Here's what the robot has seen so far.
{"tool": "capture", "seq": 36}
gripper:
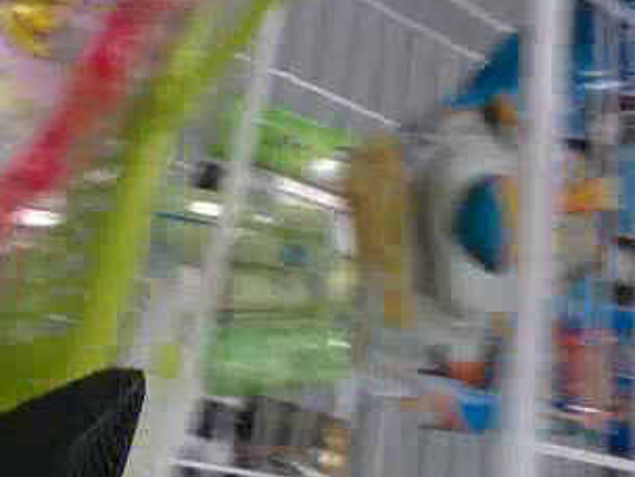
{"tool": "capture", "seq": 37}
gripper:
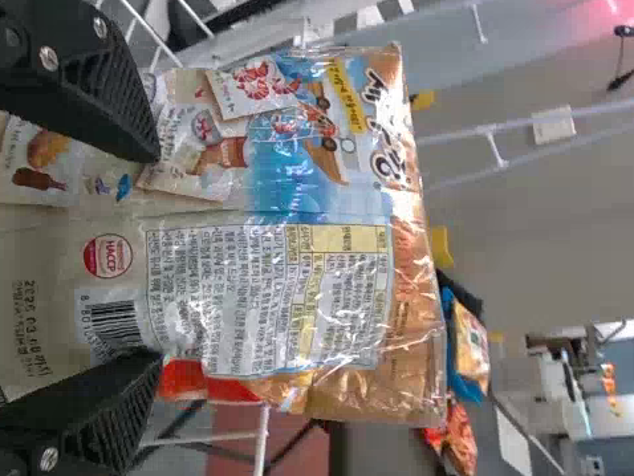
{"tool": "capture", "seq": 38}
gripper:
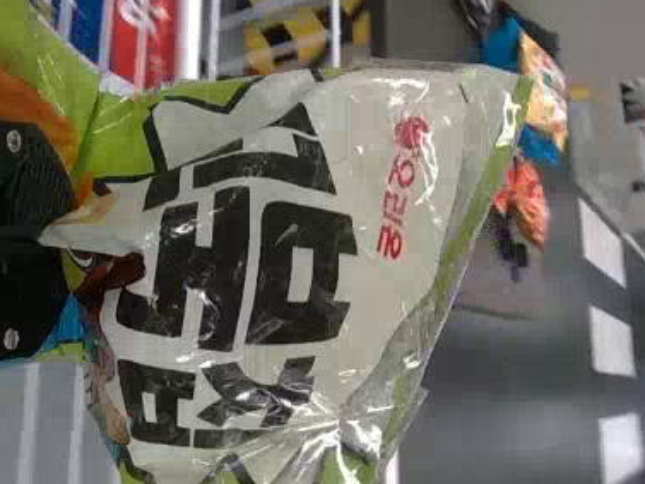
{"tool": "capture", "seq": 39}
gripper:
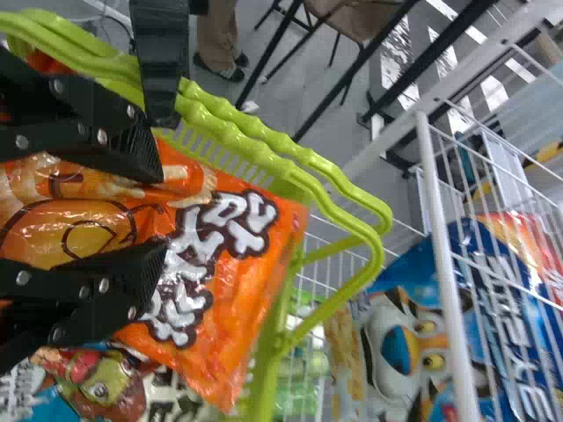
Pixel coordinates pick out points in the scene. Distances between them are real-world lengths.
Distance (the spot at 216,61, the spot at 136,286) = 1.736 m
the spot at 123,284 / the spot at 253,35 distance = 2.144 m
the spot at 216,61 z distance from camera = 1.684 m
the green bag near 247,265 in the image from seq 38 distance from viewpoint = 0.155 m
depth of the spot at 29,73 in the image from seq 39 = 0.107 m
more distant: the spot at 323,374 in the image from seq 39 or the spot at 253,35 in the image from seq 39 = the spot at 253,35 in the image from seq 39
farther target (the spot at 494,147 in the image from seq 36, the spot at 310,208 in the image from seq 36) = the spot at 310,208 in the image from seq 36
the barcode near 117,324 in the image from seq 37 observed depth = 0.154 m
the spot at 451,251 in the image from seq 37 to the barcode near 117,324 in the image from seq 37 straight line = 1.562 m
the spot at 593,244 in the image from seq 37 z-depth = 1.484 m
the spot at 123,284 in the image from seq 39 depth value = 0.140 m
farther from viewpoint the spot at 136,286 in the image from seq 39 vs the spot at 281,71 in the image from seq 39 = the spot at 281,71 in the image from seq 39
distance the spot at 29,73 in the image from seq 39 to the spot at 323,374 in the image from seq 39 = 0.730 m
